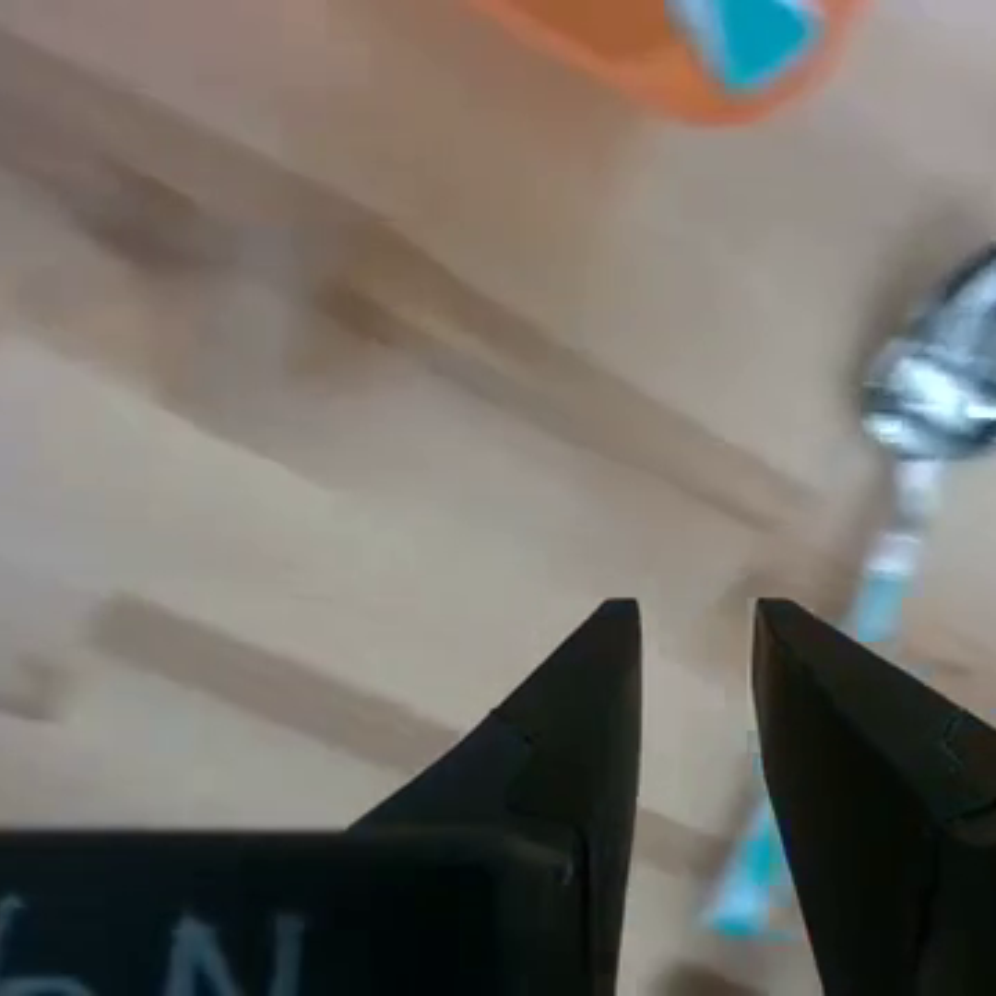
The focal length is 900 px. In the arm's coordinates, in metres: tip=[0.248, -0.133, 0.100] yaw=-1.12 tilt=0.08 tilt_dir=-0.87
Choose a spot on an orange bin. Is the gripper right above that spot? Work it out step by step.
Orange bin: pixel (615, 40)
Going straight down, the gripper lands at: (642, 418)
Error right in the picture ~ -0.005 m
Error up in the picture ~ 0.078 m
Picture right, in the arm's axes = (cos(yaw), sin(yaw)) = (cos(-1.12), sin(-1.12)) = (0.436, -0.900)
Picture up, in the arm's axes = (-sin(yaw), cos(yaw)) = (0.900, 0.436)
Move = error right * picture right + error up * picture up = -0.005 * (0.436, -0.900) + 0.078 * (0.900, 0.436) = (0.068, 0.039) m
Target = tip + move = (0.248, -0.133) + (0.068, 0.039) = (0.316, -0.094) m
Length of the move = sqrt(0.068**2 + 0.039**2) = 0.078 m
Lined up (within 0.02 m)? 0.078 >= 0.02, so no
